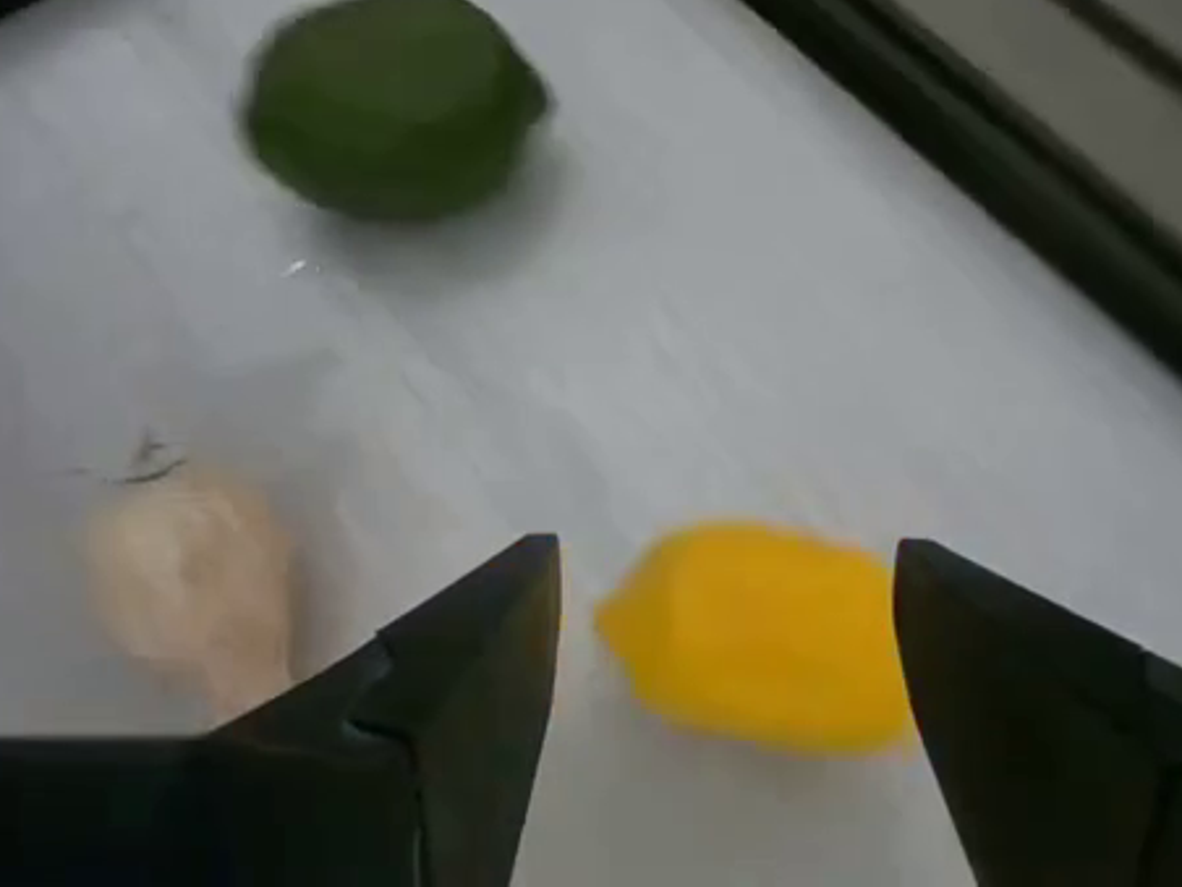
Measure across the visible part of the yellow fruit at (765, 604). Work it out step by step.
True size ≈ 3.9 cm
Edges: (739, 736), (781, 528)
Apparent size = √((781 − 739)² + (736 − 528)²) = 212 px
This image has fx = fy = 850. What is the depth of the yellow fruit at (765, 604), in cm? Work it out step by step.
Distance = focal length × true size ÷ apparent size = 850 × 3.9 ÷ 212 = 15.6 cm
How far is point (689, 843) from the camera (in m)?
0.179
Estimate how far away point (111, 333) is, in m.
0.219
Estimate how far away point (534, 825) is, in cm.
18.0
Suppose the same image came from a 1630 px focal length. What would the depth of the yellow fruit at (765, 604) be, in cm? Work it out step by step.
Distance = focal length × true size ÷ apparent size = 1630 × 3.9 ÷ 212 = 30.0 cm
